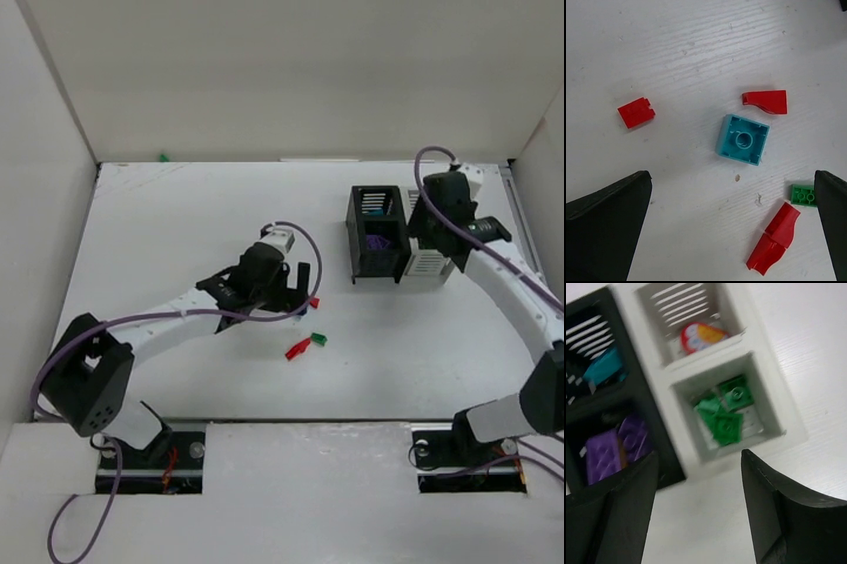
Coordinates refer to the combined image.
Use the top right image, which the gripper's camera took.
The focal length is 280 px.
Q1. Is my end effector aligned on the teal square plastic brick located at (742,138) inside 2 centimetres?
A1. No.

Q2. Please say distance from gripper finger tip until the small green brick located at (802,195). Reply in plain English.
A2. About 11.0 centimetres straight-line.

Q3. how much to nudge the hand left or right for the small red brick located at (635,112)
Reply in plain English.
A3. 6.7 centimetres left, more or less.

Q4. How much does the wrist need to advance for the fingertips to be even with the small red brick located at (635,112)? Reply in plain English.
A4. Approximately 5.8 centimetres.

